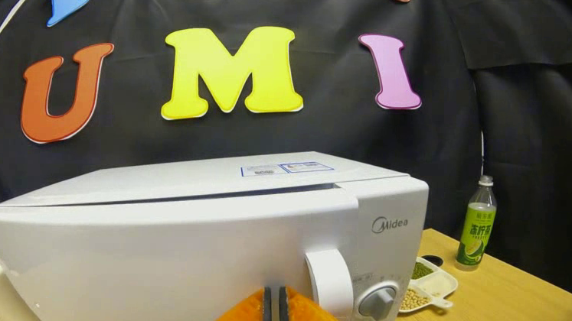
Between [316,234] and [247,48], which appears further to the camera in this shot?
[247,48]

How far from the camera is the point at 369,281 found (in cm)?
15.3

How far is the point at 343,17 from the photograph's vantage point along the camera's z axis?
0.622 metres

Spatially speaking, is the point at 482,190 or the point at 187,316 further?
the point at 482,190

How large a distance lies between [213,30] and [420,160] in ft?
2.266

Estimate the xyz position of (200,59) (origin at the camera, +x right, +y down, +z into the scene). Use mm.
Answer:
(-200, -277, 515)

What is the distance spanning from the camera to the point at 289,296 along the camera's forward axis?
0.118 metres

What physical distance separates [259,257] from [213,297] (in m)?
0.044

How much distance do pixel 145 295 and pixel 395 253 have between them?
177mm

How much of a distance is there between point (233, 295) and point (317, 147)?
49.6 centimetres

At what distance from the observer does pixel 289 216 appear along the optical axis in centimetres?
12.7

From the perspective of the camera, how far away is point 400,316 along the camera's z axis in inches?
10.26

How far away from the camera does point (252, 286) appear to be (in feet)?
0.418

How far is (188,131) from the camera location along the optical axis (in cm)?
50.5

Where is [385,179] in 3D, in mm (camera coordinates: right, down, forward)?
(71, 14, 163)

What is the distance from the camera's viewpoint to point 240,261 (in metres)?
0.124

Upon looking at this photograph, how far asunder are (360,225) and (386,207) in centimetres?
2.2

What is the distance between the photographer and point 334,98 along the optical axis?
60.4 centimetres

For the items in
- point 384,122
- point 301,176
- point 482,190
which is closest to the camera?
point 301,176

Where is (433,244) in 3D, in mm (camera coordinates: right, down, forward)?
(350, 212, 467)

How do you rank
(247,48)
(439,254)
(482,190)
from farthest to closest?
(247,48) > (439,254) > (482,190)

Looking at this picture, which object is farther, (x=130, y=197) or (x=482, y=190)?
(x=482, y=190)

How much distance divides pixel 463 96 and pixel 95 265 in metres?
0.982
